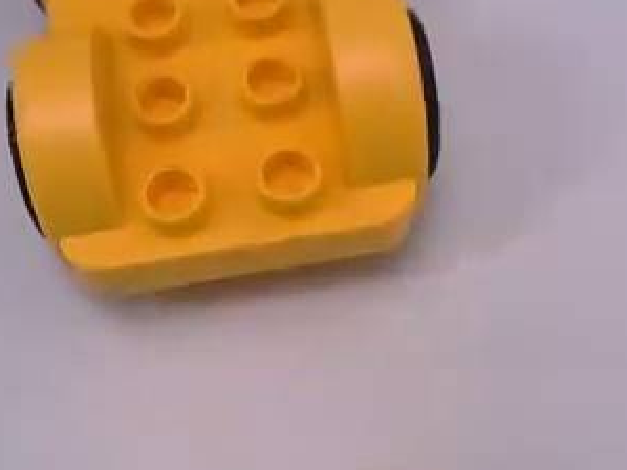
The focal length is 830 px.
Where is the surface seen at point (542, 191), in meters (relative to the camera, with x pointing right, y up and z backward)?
(0.037, 0.007, -0.138)

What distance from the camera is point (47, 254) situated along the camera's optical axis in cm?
13.6

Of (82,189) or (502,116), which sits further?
(502,116)

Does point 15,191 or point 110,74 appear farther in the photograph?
point 15,191

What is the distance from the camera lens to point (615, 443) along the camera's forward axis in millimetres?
118

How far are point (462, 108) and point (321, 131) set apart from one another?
3.6cm

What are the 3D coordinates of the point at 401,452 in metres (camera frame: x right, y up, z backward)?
(0.013, -0.032, -0.119)

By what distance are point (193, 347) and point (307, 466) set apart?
26 millimetres

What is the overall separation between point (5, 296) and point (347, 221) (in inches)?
2.34

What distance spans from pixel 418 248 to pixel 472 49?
0.041 metres

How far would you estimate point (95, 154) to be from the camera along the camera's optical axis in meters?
0.110

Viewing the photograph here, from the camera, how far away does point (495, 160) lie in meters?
0.141

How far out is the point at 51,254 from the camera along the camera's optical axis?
13.6cm

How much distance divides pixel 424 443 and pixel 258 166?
46mm

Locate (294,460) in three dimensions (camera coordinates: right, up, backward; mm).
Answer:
(-3, -33, -118)

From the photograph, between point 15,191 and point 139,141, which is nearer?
point 139,141

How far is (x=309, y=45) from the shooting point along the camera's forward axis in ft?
0.416

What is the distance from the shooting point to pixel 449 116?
0.145m

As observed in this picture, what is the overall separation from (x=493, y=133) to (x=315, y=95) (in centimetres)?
3.7

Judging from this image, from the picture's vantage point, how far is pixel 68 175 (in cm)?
11.1

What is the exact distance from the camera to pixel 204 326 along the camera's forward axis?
0.129 metres
